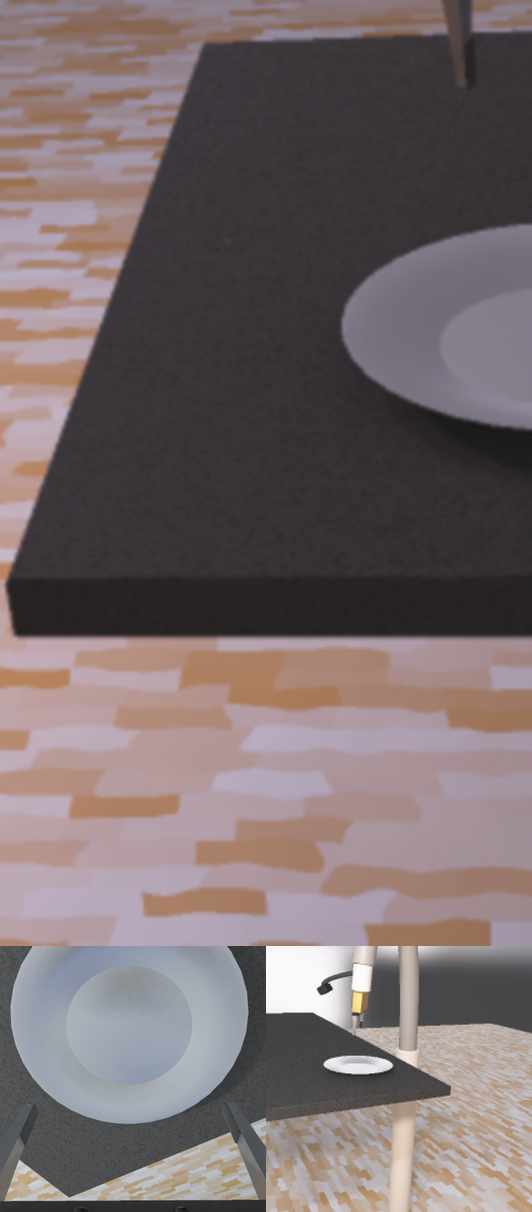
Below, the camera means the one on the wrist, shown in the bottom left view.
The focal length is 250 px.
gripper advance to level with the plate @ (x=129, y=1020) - 4.6 inches
